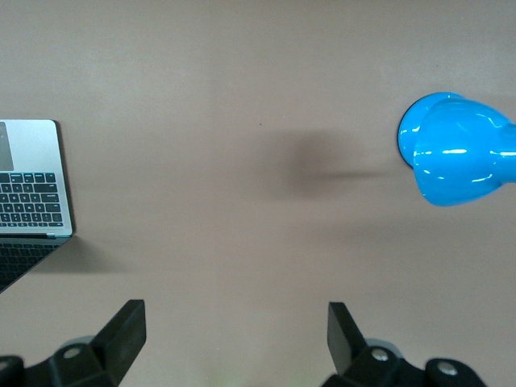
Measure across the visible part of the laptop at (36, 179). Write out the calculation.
Physical span ≈ 24.3 cm
Opposite edges: (36, 120), (36, 264)
Span in pixels = 264 - 120 = 144 px
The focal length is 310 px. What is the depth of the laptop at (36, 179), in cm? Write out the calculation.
Depth = focal length · physical span / span in pixels = 310 · 24.3 / 144 = 52.3 cm
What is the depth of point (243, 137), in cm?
54.5
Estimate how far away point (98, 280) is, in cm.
60.9
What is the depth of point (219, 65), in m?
0.52
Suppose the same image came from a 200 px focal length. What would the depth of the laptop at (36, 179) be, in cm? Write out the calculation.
Depth = focal length · physical span / span in pixels = 200 · 24.3 / 144 = 33.8 cm
